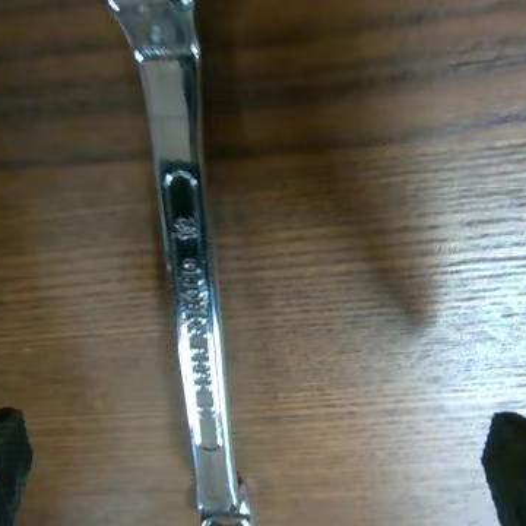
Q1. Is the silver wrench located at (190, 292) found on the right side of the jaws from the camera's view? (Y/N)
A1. N

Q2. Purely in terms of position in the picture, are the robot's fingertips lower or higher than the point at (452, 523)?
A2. higher

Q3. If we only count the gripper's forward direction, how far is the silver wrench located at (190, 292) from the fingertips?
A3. about 1.7 centimeters

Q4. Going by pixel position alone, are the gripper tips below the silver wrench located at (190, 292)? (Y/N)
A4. Y

